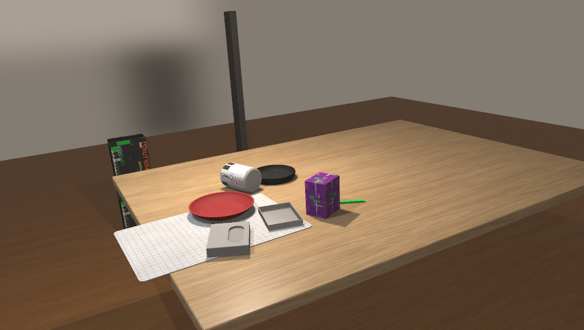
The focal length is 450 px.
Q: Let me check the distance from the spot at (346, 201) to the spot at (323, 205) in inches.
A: approx. 5 inches
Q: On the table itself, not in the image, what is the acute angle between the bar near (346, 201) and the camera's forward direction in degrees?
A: approx. 89°
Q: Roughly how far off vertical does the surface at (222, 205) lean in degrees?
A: approx. 89°
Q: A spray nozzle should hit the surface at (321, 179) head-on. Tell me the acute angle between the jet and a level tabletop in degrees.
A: approx. 90°
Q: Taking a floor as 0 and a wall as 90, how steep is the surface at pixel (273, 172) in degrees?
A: approx. 2°
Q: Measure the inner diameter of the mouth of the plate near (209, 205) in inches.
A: approx. 6 inches
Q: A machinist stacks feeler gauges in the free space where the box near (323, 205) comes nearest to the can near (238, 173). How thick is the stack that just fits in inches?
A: approx. 8 inches
